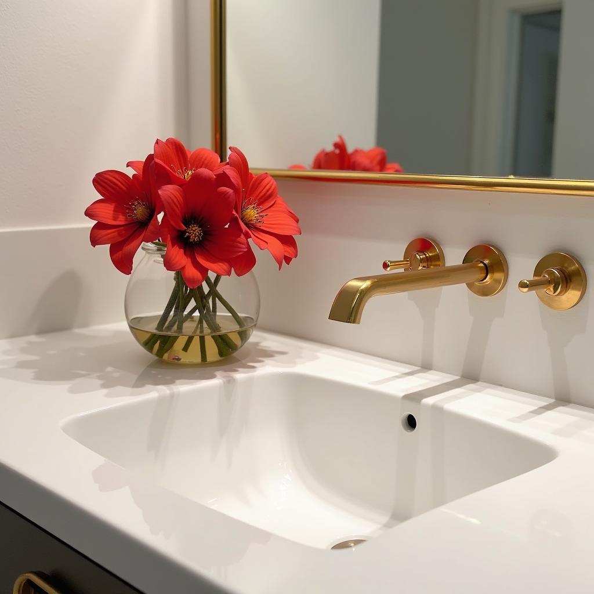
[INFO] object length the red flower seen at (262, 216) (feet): 0.5
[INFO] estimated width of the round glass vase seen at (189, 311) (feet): 0.5
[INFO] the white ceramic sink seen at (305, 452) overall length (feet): 1.7
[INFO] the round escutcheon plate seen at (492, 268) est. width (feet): 0.2
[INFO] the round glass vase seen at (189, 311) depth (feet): 4.3
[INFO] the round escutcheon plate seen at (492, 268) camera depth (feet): 4.1
